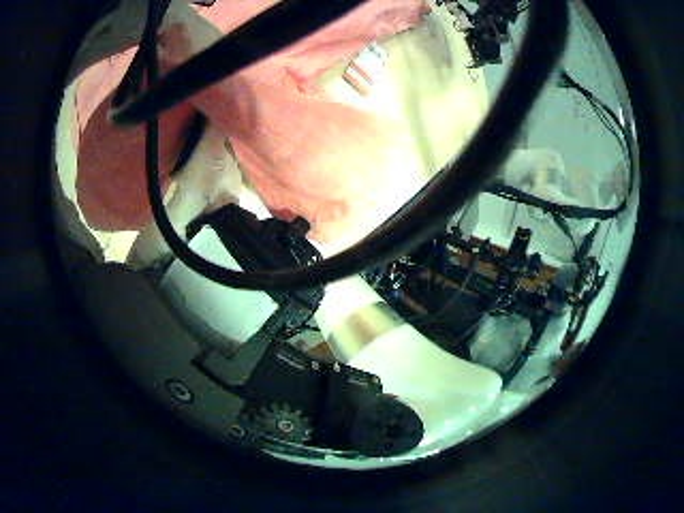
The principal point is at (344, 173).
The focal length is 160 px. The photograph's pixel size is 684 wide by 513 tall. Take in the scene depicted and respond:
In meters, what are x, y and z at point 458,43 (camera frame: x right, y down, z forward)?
(0.331, -0.377, 0.318)

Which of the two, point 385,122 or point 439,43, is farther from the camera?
point 439,43

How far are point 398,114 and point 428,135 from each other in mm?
90

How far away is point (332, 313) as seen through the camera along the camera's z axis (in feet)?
0.493

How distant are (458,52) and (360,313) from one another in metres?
0.608

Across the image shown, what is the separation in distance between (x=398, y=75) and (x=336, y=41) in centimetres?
11.0

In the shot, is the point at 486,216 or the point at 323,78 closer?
the point at 323,78

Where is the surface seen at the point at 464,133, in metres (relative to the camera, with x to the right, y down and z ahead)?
(0.326, -0.107, 0.368)

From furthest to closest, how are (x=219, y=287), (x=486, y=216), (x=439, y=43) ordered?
1. (x=486, y=216)
2. (x=439, y=43)
3. (x=219, y=287)

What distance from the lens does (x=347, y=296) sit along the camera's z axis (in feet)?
0.559

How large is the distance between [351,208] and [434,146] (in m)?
0.213

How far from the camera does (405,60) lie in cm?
22.1

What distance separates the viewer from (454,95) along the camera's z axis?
315 millimetres

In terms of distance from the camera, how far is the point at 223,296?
135mm

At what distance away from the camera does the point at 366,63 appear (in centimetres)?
18.7

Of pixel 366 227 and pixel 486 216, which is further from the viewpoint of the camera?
pixel 486 216

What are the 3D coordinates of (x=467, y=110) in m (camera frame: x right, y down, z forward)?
(0.341, -0.176, 0.363)

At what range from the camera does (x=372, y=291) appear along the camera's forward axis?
0.625ft

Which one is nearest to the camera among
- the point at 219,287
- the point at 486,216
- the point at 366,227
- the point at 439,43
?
the point at 219,287

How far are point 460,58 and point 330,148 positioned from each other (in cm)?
47.7

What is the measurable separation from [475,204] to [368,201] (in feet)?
4.493

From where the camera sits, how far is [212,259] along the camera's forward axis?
0.421 feet

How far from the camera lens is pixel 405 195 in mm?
266
